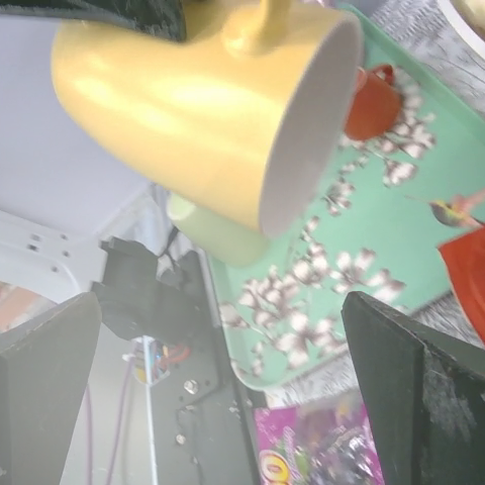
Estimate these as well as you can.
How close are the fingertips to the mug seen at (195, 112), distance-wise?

6.2 centimeters

